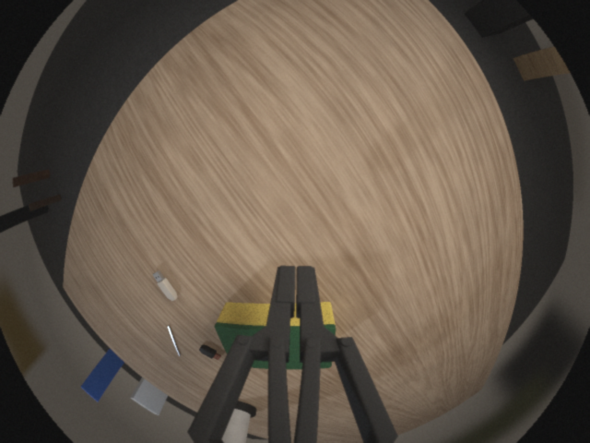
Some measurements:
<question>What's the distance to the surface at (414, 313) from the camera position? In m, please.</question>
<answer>around 0.20 metres</answer>
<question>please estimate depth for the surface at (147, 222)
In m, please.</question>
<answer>around 0.17 metres</answer>
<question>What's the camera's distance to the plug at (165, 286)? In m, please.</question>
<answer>around 0.18 metres</answer>
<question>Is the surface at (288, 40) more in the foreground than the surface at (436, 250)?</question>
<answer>yes</answer>
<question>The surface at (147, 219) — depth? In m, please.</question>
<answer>around 0.17 metres</answer>
